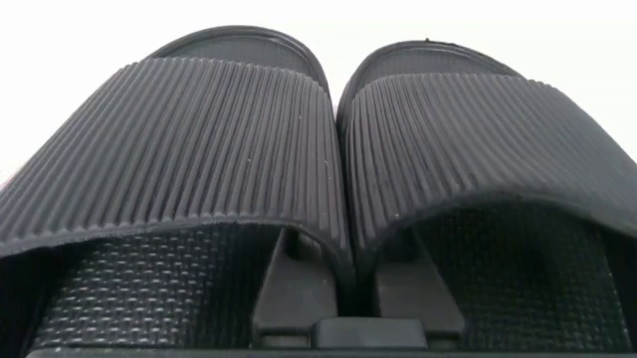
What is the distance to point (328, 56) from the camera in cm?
22.0

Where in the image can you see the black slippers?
[239,129]
